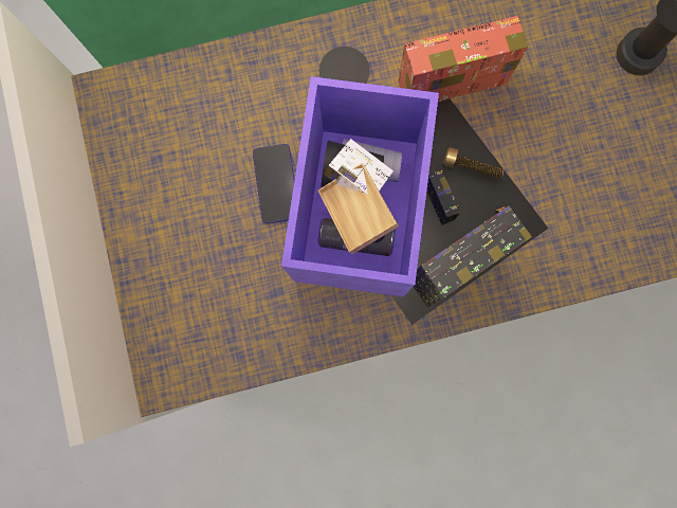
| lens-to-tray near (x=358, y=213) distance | 1011 mm. |
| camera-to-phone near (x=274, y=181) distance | 1202 mm. |
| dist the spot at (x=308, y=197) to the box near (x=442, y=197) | 234 mm. |
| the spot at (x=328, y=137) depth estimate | 1216 mm. |
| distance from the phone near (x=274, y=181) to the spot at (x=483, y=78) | 425 mm. |
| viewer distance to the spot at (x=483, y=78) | 1169 mm. |
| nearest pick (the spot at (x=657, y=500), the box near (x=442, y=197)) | The box near (x=442, y=197). |
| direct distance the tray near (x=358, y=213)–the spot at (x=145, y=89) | 526 mm. |
